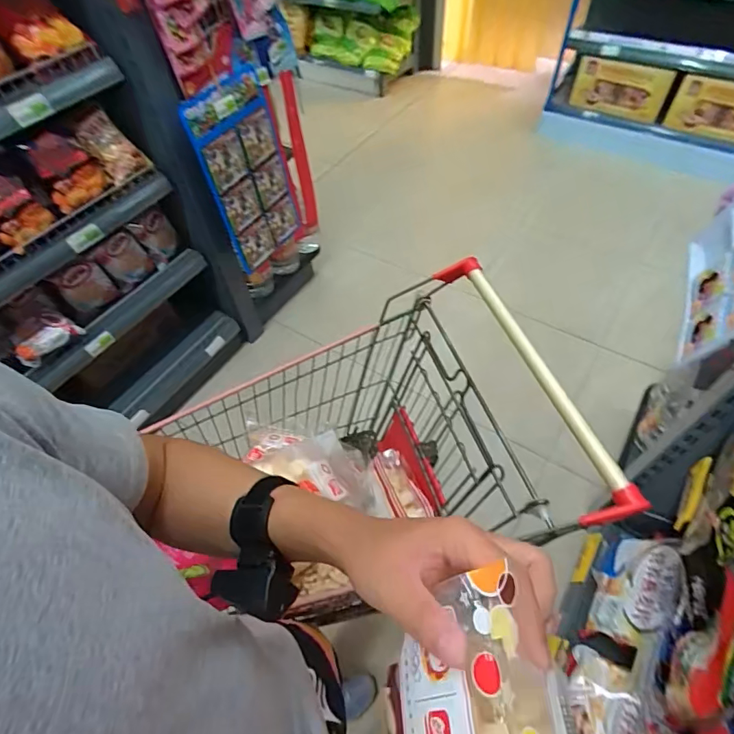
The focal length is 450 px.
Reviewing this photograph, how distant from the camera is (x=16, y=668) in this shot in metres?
0.18

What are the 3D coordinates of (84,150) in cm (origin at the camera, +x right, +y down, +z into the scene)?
(-73.6, -56.4, 116.2)

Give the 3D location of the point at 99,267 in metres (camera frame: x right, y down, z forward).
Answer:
(-0.836, -0.309, 1.390)

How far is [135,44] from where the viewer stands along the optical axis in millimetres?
1068

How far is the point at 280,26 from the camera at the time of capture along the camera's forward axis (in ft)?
4.33

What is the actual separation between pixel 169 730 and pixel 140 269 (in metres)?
1.49

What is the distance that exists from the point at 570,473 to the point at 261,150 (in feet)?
4.98

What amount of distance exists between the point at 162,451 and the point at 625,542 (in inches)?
47.73

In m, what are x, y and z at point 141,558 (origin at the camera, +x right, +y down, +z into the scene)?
(-0.128, 0.108, 0.253)

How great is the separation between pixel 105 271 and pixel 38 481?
1403 mm

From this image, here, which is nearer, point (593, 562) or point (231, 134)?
point (593, 562)

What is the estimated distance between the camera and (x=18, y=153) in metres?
1.06

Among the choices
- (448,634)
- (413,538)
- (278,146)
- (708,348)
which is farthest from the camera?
(278,146)

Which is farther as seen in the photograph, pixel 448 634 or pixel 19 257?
pixel 19 257

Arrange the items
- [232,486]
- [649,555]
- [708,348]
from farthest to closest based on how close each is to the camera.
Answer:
[649,555] → [708,348] → [232,486]

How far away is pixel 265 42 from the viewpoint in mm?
1284

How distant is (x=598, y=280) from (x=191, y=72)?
6.738 feet

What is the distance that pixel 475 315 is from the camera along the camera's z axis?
2.11 m

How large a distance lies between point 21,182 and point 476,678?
139.2 cm

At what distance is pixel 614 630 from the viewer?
104.9cm

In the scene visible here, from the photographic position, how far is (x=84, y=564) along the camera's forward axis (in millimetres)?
216

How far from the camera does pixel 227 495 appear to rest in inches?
15.13

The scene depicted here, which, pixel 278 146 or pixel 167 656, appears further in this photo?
pixel 278 146
